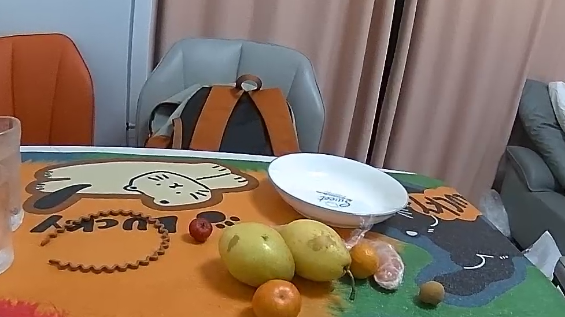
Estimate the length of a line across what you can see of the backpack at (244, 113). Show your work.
True size ≈ 33.8 cm
Endpoints: (154, 107), (293, 117)
Apparent size = sqrt((293 - 154)^2 + (117 - 107)^2) = 139 px
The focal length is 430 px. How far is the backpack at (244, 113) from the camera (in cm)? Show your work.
Distance = focal length * true size / apparent size = 430 * 33.8 / 139 = 104.6 cm
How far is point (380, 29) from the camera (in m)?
1.648
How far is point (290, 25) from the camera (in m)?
1.626
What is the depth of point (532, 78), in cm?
195.5
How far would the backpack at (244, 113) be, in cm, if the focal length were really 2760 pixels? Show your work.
Distance = focal length * true size / apparent size = 2760 * 33.8 / 139 = 671.1 cm
